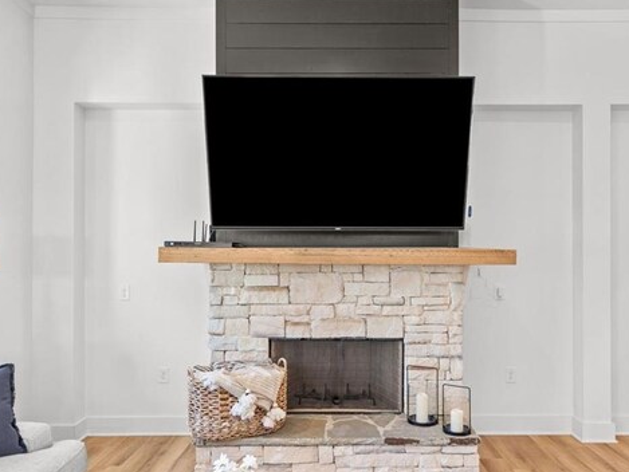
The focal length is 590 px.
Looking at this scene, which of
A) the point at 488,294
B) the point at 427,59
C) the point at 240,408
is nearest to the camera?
the point at 240,408

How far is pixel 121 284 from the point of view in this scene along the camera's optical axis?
4.34 metres

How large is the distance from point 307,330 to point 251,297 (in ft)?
1.28

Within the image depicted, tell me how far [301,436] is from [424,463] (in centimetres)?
67

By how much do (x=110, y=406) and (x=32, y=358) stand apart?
0.63 meters

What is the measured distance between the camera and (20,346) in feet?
13.2

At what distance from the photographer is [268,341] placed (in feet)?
11.6

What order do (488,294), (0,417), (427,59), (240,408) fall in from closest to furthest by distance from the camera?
(0,417) → (240,408) → (427,59) → (488,294)

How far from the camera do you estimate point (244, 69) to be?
3.65 meters

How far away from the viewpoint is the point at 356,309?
3.49 metres

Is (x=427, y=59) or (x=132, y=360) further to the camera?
(x=132, y=360)

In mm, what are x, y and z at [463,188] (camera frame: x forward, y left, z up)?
(3417, -876, 279)

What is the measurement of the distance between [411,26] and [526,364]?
2515 mm

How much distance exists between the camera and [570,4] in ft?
13.1

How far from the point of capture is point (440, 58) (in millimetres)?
3589

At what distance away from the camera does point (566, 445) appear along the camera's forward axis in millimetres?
3908

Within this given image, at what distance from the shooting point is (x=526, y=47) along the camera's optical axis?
13.5 feet

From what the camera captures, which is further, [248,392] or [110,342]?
[110,342]

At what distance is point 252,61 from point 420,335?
1.96 meters

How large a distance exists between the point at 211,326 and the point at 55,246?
1.44 m

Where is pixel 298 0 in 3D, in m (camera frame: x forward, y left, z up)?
(3.65, 0.10, 1.44)

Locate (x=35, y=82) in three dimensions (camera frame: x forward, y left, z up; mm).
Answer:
(4208, 1929, 1062)
